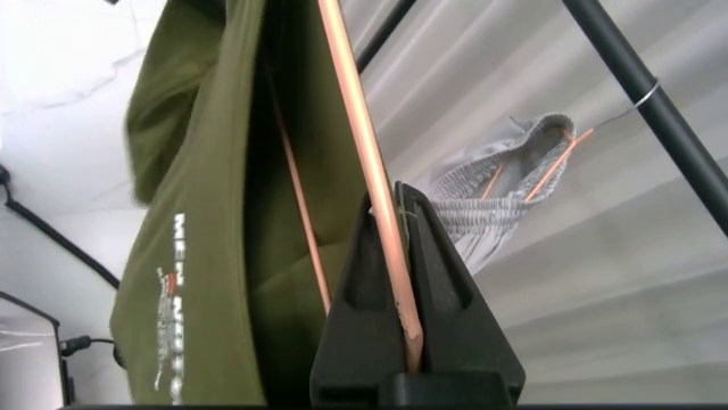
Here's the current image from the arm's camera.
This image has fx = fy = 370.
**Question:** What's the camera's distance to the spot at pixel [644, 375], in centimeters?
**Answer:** The depth is 90.5 cm.

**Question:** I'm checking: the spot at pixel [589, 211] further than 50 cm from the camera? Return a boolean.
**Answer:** true

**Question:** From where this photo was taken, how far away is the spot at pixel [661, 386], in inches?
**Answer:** I'd say 34.8 in.

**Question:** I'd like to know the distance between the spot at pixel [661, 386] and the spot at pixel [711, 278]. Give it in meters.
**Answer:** ~0.303 m

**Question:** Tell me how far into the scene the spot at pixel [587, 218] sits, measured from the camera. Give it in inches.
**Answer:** Somewhere near 38.5 in.

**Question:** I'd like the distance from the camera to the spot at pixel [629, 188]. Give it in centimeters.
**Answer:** Around 89.8 cm.

